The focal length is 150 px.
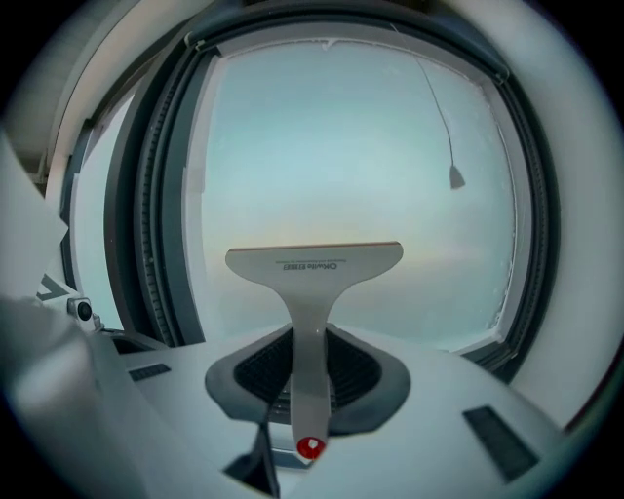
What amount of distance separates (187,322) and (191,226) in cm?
19.0

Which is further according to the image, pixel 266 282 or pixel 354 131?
pixel 354 131

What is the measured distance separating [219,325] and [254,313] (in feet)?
0.29

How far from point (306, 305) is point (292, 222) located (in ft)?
0.48

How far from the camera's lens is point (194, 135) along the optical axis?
7.92 inches

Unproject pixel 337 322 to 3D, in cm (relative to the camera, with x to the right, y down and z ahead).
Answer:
(4.2, 11.7, 23.0)

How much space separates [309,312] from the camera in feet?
0.32

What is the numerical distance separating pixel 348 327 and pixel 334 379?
0.529ft

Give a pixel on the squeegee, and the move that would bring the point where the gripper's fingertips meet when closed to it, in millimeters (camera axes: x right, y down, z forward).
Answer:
[313, 265], offset (8, -44, -9)

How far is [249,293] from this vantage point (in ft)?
0.77

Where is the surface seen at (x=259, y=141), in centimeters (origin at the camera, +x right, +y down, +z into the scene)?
(-8.7, -18.0, 20.2)

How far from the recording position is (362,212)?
21.0 centimetres

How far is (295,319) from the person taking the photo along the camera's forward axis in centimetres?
9.7

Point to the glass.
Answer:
[341, 146]

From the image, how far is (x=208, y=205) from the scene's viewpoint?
21.8 cm

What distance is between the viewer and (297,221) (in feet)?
0.71

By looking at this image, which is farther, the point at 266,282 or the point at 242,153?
the point at 242,153

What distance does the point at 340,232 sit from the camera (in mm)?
215

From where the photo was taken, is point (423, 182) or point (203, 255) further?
point (203, 255)
